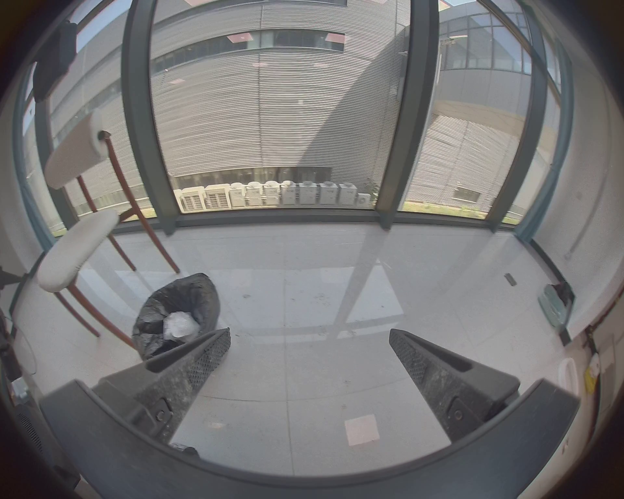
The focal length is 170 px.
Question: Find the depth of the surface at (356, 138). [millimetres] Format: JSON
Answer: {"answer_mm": 829}

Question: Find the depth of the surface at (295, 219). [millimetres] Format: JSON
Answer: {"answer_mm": 1054}

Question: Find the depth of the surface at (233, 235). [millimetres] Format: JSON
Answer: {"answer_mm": 941}

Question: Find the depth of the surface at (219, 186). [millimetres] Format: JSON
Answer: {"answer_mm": 933}

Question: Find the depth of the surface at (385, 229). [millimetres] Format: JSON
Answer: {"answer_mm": 1059}

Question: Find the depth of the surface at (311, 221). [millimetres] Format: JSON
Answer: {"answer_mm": 1074}

